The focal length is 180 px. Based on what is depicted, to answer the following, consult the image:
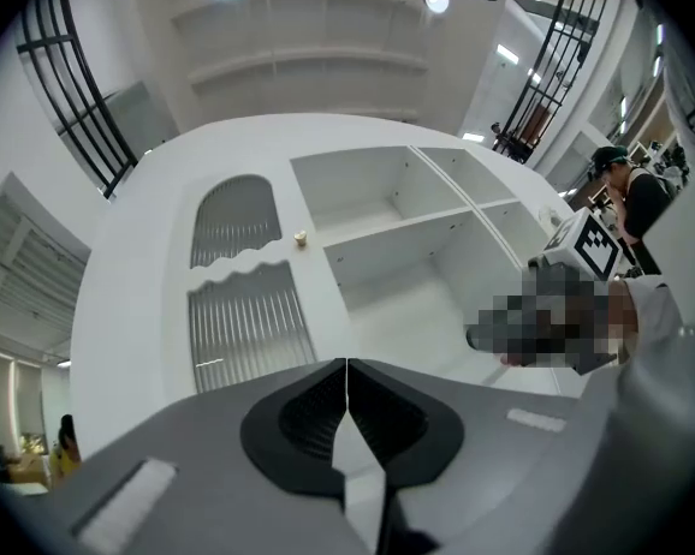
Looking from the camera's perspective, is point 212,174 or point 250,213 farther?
point 212,174

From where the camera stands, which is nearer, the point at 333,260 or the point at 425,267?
the point at 333,260

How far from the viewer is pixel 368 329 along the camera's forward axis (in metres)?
0.479

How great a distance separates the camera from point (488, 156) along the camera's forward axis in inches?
44.92

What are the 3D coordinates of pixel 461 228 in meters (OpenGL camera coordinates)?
(0.308, 0.131, -0.438)

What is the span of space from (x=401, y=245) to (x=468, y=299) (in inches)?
11.34

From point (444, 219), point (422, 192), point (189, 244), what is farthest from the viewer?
point (422, 192)

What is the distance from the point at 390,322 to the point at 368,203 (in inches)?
18.18

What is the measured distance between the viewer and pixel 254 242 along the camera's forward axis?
29.2 centimetres

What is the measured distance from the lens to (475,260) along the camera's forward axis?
0.426 meters

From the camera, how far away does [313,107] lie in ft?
9.667

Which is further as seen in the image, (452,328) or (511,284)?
(452,328)

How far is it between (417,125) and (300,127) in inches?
187.53

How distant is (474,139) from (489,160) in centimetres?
478.0

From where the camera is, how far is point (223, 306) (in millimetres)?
241

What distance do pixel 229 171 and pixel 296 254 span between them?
0.344 meters

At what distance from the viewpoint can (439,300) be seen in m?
0.527

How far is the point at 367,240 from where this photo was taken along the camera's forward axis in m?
0.340

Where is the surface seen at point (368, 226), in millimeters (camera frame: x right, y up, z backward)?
(76, 184, -636)

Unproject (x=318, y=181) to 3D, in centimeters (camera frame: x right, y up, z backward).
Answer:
(-9.1, 29.7, -51.8)

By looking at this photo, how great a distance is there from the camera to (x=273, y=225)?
30.9 cm

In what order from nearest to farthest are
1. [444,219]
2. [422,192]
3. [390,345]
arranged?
[444,219]
[390,345]
[422,192]

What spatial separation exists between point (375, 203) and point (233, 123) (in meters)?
1.598
